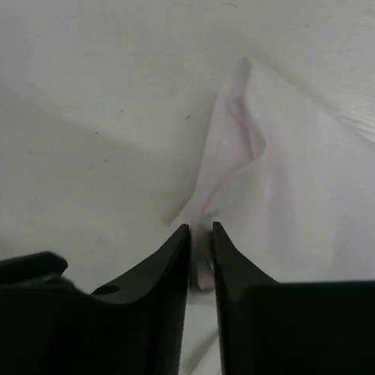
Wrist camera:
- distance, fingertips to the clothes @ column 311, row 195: 10 cm.
